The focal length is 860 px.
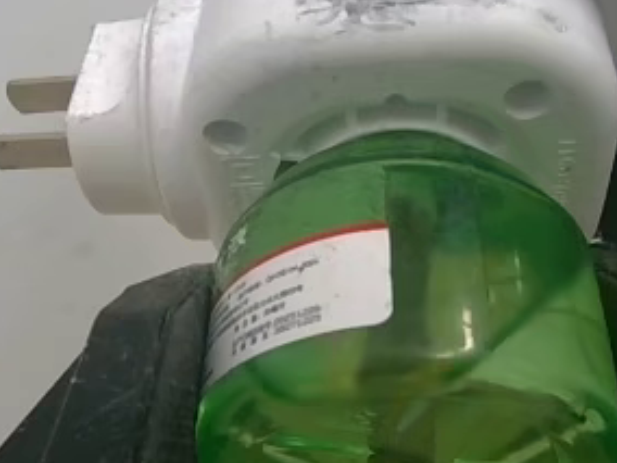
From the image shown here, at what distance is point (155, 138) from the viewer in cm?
9.9

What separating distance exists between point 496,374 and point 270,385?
0.019m

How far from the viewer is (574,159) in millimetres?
94

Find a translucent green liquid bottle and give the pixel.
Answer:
(405,355)

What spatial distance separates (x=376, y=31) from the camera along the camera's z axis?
0.085 m

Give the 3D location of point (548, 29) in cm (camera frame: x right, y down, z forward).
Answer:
(2.4, -2.0, 8.5)

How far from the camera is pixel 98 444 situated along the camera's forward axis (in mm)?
67

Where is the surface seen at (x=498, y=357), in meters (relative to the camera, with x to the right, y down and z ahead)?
(0.016, 0.010, 0.071)

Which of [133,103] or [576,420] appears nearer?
[576,420]

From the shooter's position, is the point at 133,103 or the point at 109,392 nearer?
the point at 109,392

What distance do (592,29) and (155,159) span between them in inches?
1.99

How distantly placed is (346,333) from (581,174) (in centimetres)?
3.8

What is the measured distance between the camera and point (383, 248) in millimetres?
76

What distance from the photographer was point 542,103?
0.090 m

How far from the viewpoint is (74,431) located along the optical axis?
0.224ft

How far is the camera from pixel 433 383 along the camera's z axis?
7.0 cm

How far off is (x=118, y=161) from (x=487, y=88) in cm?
4.4
